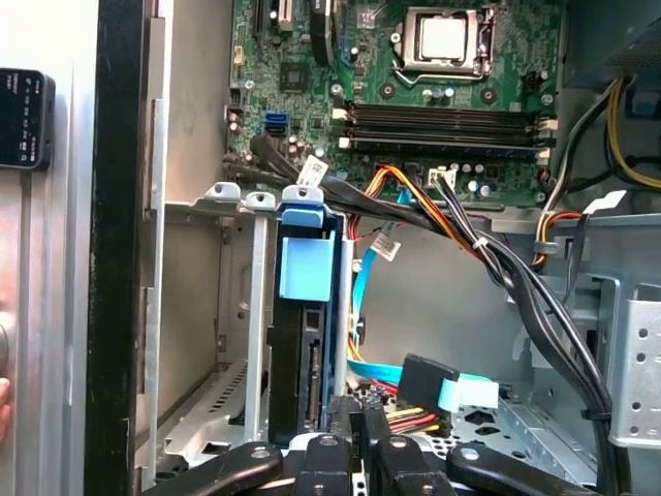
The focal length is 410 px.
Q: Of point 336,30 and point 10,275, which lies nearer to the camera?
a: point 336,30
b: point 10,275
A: a
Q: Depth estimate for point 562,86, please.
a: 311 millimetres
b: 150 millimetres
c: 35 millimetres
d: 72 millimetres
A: a
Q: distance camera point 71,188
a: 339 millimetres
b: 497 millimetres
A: a
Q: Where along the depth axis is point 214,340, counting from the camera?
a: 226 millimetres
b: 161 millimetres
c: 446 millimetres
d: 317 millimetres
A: d
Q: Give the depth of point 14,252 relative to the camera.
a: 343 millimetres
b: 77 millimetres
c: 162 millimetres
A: a
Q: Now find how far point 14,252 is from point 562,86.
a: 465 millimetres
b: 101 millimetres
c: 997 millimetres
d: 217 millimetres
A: a
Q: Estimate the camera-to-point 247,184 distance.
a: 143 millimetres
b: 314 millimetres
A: b
